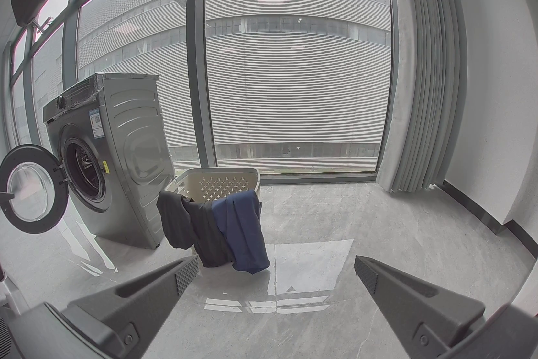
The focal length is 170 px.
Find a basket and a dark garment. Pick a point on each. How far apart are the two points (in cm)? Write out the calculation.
Basket: at (201, 184), depth ≈ 81.9 cm
Dark garment: at (188, 222), depth ≈ 54.8 cm
Offset across the image ≈ 13.4 cm
Depth offset = 81.9 - 54.8 = 27.1 cm
Straight-line distance = sqrt(offset across the image^2 + depth offset^2) = sqrt(13.4^2 + 27.1^2) = 30.2 cm
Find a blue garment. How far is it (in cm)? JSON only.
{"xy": [236, 212], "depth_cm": 54.5}
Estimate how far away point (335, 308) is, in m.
0.491
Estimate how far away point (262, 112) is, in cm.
119.2
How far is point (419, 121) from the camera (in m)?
0.918
